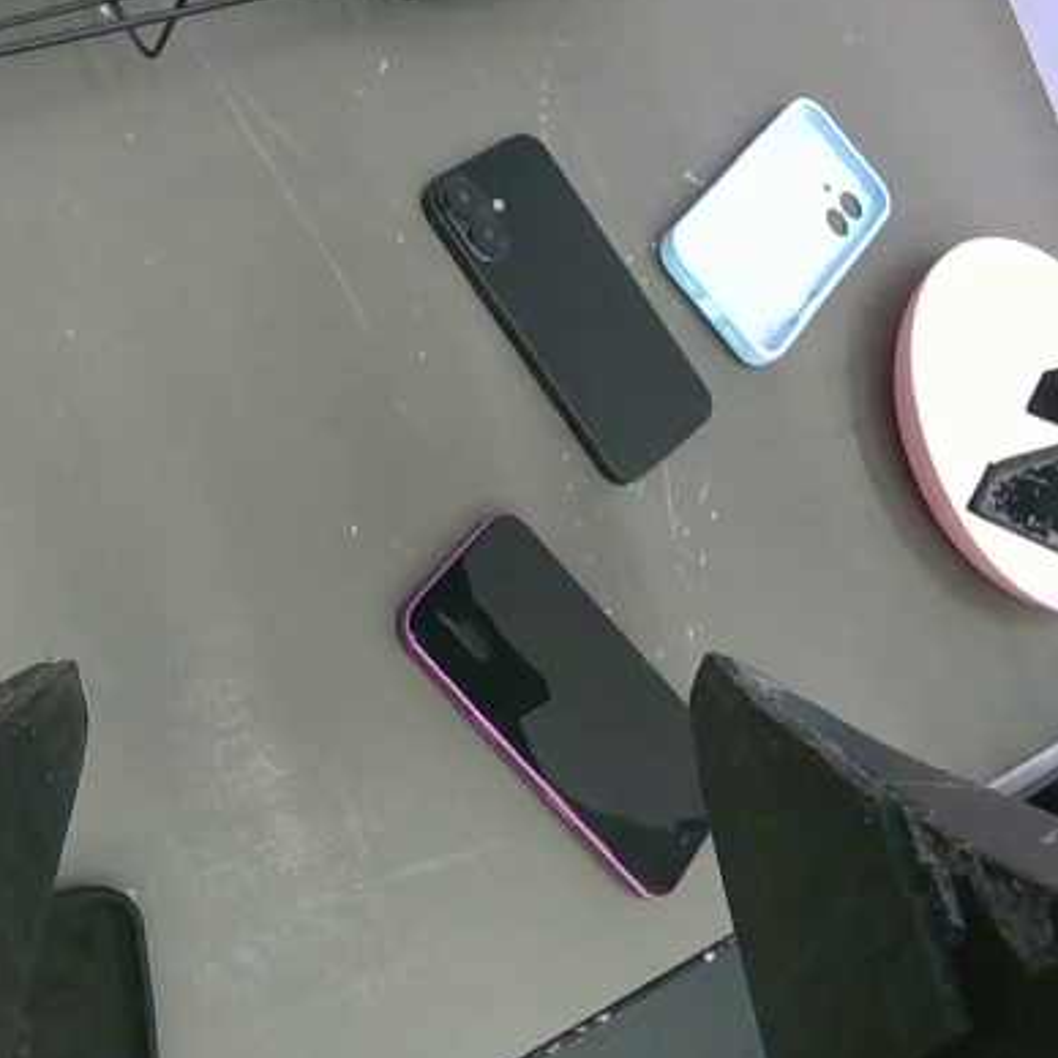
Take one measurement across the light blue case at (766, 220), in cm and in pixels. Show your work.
Real span: about 7.8 cm
Opposite edges: (722, 178), (835, 284)
Span in pixels = sqrt((835 - 722)^2 + (284 - 178)^2) = 155 px
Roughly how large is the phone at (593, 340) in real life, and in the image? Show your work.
Real span: about 14.6 cm
Opposite edges: (470, 158), (669, 452)
Span in pixels = sqrt((669 - 470)^2 + (452 - 158)^2) = 355 px
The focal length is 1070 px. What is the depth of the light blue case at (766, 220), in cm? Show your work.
Distance from the camera = focal length * real span / span in pixels = 1070 * 7.8 / 155 = 53.8 cm
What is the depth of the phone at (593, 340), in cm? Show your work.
Distance from the camera = focal length * real span / span in pixels = 1070 * 14.6 / 355 = 44.0 cm
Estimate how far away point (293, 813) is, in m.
0.349
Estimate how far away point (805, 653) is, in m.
0.462
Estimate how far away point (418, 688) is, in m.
0.379
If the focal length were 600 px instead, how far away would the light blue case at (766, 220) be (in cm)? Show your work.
Distance from the camera = focal length * real span / span in pixels = 600 * 7.8 / 155 = 30.2 cm
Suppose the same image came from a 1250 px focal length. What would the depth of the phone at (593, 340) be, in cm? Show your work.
Distance from the camera = focal length * real span / span in pixels = 1250 * 14.6 / 355 = 51.4 cm
